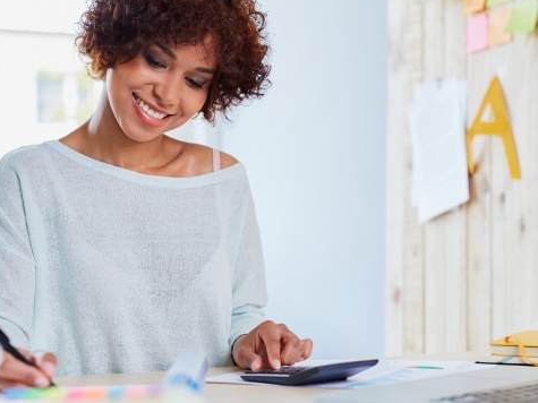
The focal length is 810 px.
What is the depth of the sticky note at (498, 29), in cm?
177.6
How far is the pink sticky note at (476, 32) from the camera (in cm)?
185.2
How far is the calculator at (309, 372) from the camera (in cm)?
94.3
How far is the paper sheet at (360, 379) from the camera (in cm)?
101.7
